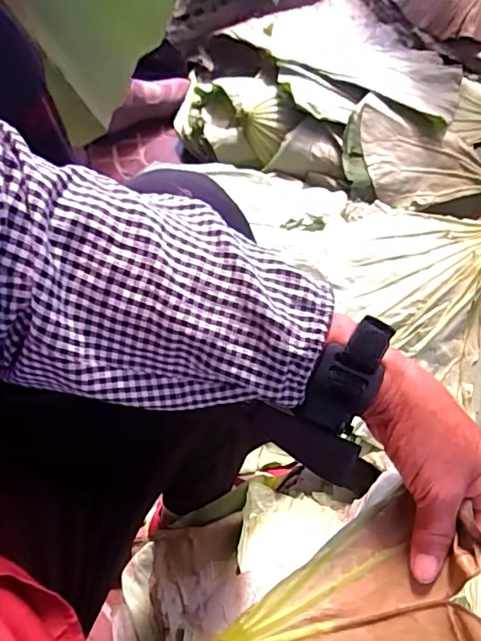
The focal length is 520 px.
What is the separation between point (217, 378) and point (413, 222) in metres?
0.563

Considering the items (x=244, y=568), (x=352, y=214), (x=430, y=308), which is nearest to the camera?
(x=244, y=568)

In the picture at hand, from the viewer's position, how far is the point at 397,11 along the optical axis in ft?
4.054

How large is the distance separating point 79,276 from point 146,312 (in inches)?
1.36

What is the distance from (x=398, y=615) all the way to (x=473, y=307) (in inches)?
18.12

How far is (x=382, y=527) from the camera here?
30.1cm

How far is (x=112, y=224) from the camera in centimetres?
28.2

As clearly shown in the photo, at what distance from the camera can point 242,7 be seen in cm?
126.3

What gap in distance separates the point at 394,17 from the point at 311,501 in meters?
1.078

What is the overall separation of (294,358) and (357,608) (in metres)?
0.156

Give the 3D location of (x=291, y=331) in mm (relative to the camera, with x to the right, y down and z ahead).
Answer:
(29, 9, 276)

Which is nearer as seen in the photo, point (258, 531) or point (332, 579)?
point (332, 579)

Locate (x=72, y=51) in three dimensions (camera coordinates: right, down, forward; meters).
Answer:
(-0.190, -0.307, 0.759)

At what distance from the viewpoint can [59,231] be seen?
0.276m

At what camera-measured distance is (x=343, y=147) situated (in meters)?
0.964

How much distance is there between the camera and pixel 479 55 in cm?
116.5

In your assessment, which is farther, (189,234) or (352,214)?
(352,214)

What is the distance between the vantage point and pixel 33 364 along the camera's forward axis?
28.3 cm

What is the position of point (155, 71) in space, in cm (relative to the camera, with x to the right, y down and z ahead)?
(-15.4, -48.3, 125.0)

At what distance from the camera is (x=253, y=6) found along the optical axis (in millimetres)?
1248

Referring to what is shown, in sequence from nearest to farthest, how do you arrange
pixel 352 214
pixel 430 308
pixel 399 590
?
pixel 399 590 < pixel 430 308 < pixel 352 214

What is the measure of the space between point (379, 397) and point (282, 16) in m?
1.092

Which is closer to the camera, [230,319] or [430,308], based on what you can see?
[230,319]
